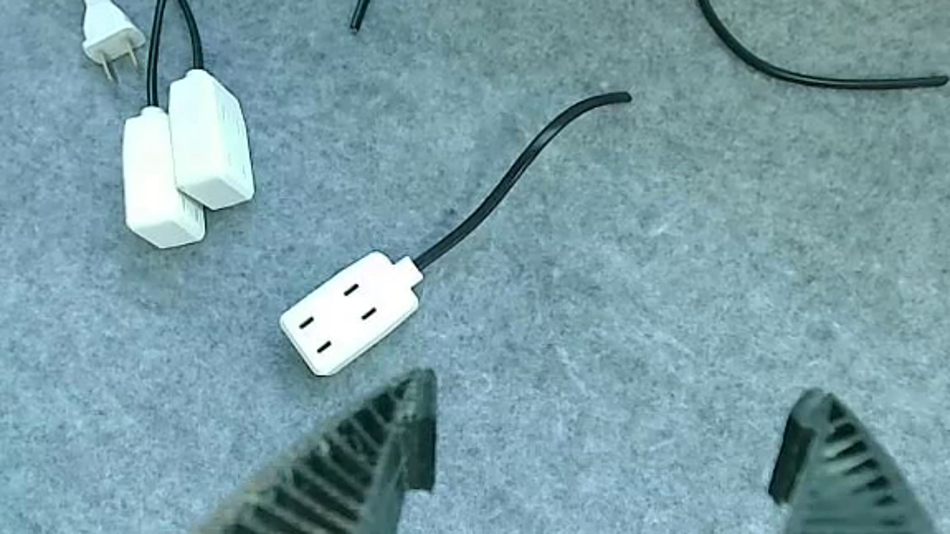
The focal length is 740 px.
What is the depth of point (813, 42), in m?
0.317
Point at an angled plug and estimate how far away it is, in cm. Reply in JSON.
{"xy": [109, 33], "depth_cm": 31.7}
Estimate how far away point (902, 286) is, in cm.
30.0
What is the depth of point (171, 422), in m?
0.303
